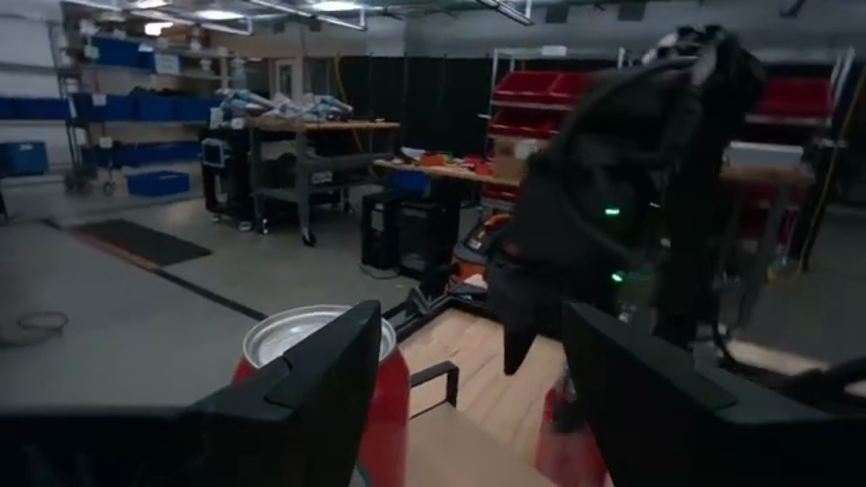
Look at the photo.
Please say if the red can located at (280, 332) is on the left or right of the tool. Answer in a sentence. To bring the tool in line with the red can located at (280, 332), nudge it left.
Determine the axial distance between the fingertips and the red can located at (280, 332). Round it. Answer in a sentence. Measured along the approach axis, the fingertips are short of the red can located at (280, 332) by 2 inches.
